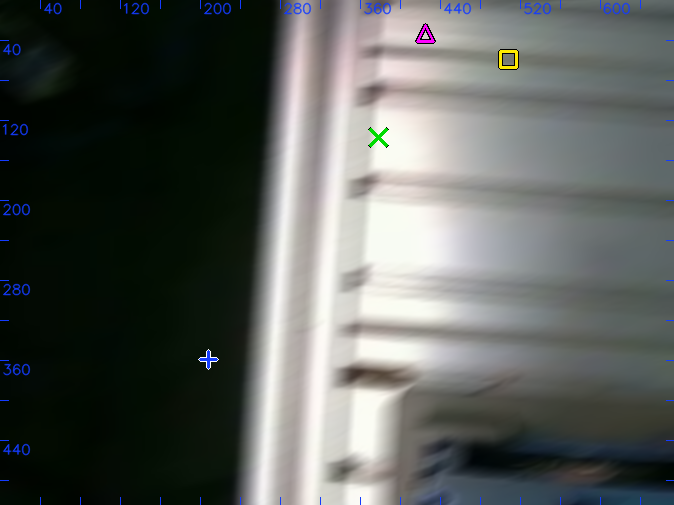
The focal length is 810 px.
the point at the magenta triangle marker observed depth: 34 cm
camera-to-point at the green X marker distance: 34 cm
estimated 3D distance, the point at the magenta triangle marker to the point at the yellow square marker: 4 cm
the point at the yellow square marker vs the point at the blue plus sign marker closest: the point at the yellow square marker
